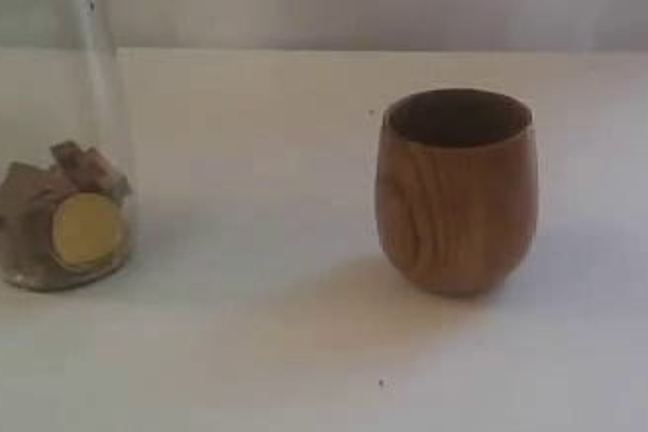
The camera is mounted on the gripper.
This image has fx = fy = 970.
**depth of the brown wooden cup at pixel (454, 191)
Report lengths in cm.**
Along the camera's viewing axis, the brown wooden cup at pixel (454, 191) is 40.8 cm out.

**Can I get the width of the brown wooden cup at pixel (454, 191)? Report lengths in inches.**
Side to side, the width of the brown wooden cup at pixel (454, 191) is about 2.9 in.

